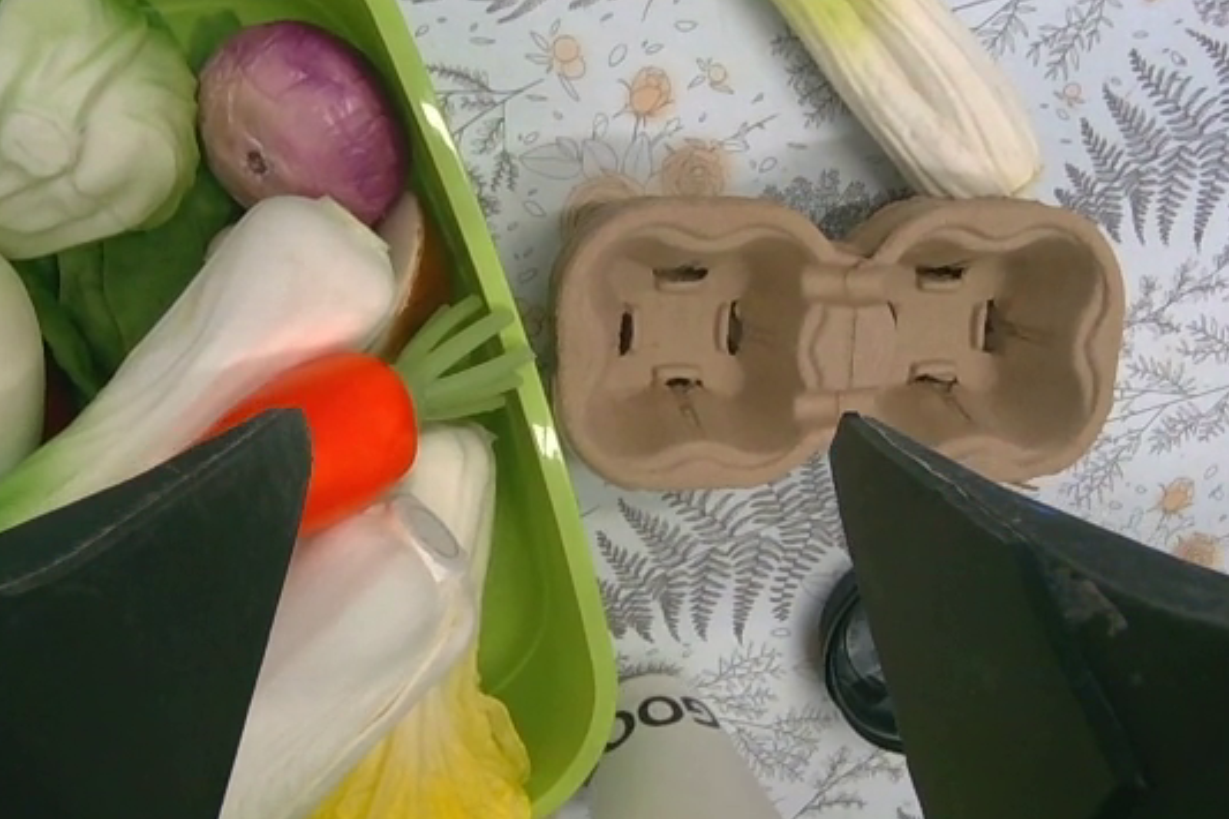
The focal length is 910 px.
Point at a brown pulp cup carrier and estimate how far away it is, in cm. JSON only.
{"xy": [722, 333], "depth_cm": 36.2}
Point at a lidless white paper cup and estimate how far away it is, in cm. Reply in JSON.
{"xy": [676, 794], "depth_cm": 34.7}
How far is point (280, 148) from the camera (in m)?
0.290
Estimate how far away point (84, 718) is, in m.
0.084
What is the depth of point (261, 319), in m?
0.247
